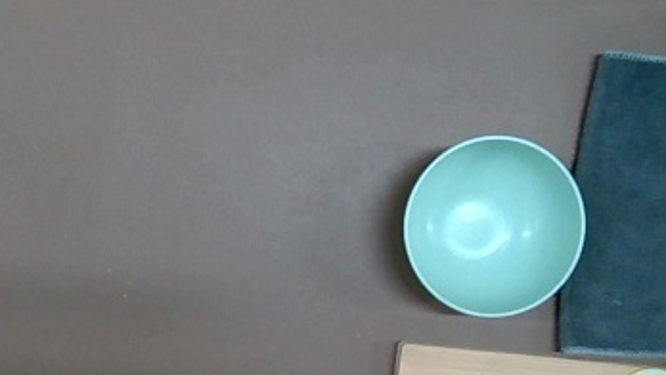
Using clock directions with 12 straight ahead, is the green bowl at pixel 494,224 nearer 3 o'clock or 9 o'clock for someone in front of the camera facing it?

9 o'clock

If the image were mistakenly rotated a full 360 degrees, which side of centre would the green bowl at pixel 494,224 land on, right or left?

Right

